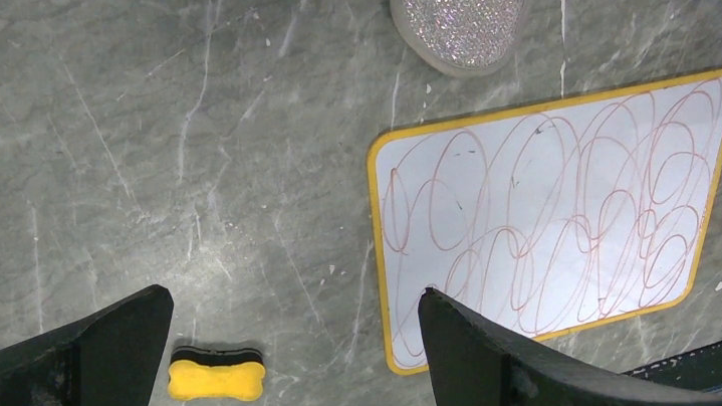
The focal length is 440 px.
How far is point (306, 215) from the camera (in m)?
0.31
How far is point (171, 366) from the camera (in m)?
0.32
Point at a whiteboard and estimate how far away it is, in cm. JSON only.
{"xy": [543, 200], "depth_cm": 34.1}
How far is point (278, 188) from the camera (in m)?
0.30
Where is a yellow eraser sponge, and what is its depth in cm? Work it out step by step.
Pixel: (209, 373)
Edges: (169, 373), (264, 373)
Span in pixels = 264 − 169 = 95 px
Physical span ≈ 7.2 cm
Distance = focal length × physical span ÷ span in pixels = 440 × 7.2 ÷ 95 = 33.3 cm
